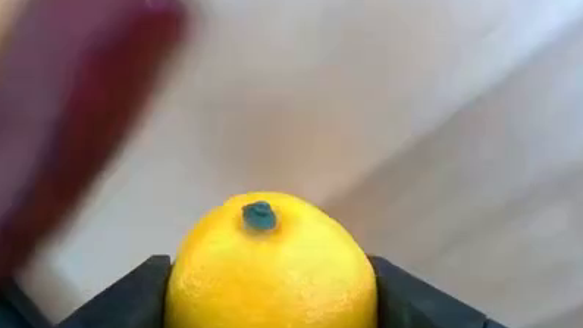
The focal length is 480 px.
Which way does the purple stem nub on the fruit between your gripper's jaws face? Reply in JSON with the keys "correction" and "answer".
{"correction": "The stem nub is dark blue-green, not purple.", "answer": "It faces towards the camera, near the top of the fruit in view."}

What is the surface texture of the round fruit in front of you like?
Dimpled and slightly shiny

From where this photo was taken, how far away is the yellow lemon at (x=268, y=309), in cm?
7.8

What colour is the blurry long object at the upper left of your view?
Dark red

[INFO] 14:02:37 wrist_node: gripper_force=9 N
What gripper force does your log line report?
The log line reports a gripper force of 9 N.

